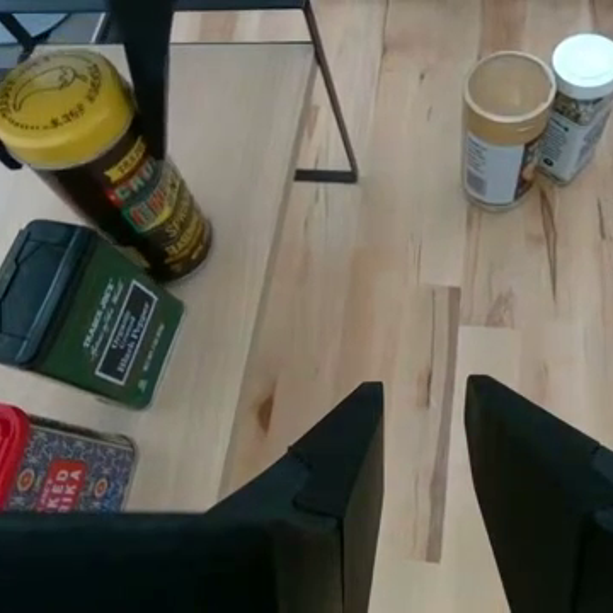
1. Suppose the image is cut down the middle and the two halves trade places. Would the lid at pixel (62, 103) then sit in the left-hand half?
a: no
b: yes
a: no
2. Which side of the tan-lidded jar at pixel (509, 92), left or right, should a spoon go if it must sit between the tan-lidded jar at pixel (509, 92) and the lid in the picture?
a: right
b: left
b: left
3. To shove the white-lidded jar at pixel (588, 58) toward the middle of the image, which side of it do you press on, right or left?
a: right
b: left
a: right
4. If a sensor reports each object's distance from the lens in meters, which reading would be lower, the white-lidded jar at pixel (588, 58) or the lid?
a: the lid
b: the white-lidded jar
a: the lid
